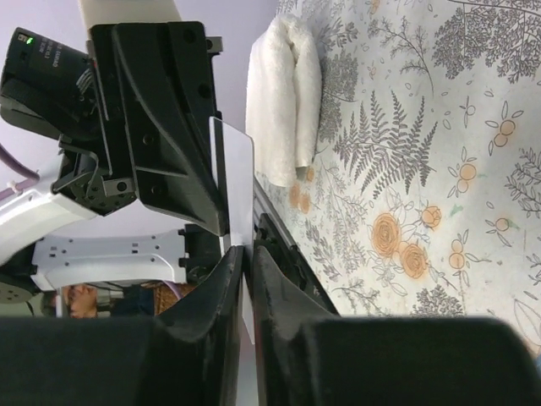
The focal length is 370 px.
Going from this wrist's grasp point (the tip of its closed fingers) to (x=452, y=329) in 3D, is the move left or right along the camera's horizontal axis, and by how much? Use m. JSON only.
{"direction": "right", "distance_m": 0.026}

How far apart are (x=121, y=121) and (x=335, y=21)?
1.073 ft

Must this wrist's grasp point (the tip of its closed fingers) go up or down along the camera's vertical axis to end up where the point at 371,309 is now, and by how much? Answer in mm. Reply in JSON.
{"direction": "down", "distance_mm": 80}

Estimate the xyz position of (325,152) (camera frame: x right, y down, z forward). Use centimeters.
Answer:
(6.6, -6.1, 44.9)

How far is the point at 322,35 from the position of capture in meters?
0.472

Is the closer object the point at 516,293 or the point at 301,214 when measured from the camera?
the point at 516,293

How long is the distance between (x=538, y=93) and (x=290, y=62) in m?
0.294

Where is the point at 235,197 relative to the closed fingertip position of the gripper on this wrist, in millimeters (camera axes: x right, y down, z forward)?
(-6, -22, 13)

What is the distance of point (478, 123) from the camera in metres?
0.248

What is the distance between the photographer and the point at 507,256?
22.4 centimetres

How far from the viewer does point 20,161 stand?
0.653m

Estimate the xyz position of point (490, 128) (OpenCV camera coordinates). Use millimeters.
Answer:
(139, -47, 239)

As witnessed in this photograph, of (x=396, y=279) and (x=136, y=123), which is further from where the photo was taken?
(x=396, y=279)

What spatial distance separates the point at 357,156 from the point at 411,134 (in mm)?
80

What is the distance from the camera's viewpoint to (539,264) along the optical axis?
206mm

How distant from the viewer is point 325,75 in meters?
0.459

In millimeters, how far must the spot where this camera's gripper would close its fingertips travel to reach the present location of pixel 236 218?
19

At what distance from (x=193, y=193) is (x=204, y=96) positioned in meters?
0.057

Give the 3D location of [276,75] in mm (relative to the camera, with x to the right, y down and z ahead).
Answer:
(7, -158, 457)

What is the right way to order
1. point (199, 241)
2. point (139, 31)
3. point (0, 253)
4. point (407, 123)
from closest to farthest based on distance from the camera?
point (139, 31)
point (407, 123)
point (0, 253)
point (199, 241)

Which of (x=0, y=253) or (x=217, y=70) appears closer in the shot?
(x=0, y=253)

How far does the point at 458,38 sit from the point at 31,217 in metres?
0.404

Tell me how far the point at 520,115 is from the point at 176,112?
19.8 cm

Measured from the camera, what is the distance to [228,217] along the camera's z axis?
0.545 ft

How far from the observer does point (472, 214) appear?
0.248 meters

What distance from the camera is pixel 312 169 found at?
48.1 cm

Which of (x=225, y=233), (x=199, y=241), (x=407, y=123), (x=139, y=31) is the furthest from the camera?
(x=199, y=241)
